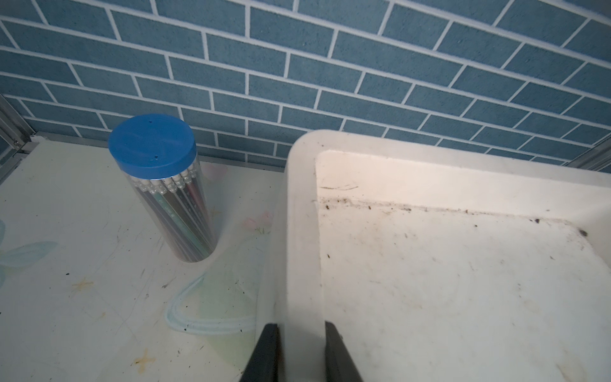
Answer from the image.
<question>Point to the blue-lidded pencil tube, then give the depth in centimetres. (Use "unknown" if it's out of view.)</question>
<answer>[165, 185], 19.7 cm</answer>
